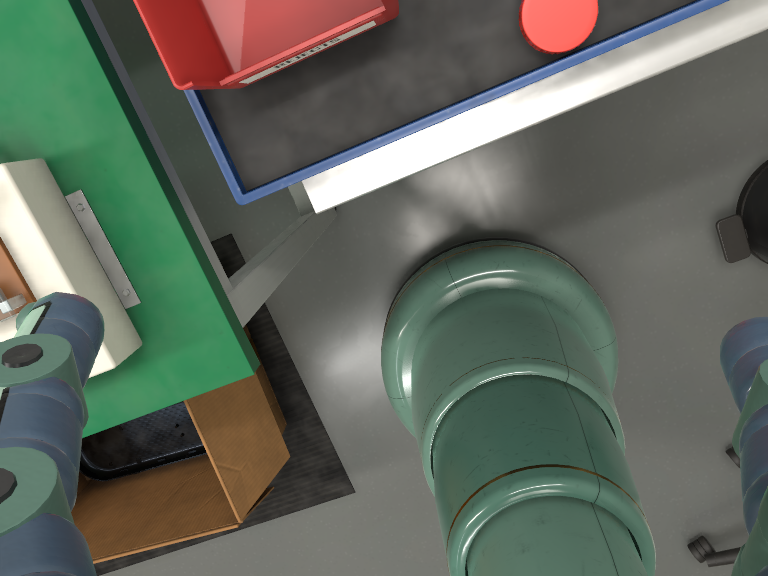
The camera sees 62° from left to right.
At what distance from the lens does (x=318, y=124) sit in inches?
20.35

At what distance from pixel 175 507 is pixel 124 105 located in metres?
0.947

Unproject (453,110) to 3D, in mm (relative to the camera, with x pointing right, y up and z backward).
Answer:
(54, 139, -497)

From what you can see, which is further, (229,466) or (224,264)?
(224,264)

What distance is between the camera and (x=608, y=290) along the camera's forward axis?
4.473 feet

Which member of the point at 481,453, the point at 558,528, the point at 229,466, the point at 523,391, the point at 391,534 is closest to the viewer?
the point at 558,528

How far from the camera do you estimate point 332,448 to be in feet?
4.966

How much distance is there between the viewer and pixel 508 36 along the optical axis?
489 mm

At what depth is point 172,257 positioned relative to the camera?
2.002 feet

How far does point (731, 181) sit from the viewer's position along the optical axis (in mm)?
1283

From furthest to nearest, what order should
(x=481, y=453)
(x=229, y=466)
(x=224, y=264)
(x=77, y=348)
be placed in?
(x=224, y=264) > (x=229, y=466) > (x=481, y=453) > (x=77, y=348)

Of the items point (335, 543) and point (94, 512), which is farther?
point (335, 543)

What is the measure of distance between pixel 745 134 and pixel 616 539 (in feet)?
3.141

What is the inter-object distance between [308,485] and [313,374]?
0.962ft

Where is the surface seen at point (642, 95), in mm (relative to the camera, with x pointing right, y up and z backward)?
(509, 379, -1250)

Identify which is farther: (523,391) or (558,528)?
(523,391)

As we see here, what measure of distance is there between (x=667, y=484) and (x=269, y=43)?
139.9 cm

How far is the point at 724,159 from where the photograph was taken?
127.3cm

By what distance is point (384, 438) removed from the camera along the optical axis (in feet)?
4.921

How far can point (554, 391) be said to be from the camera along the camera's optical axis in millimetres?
866

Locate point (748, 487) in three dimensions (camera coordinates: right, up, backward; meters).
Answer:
(0.039, -0.021, -0.067)

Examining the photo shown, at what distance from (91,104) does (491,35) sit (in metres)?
0.360

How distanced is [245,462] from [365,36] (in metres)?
0.903
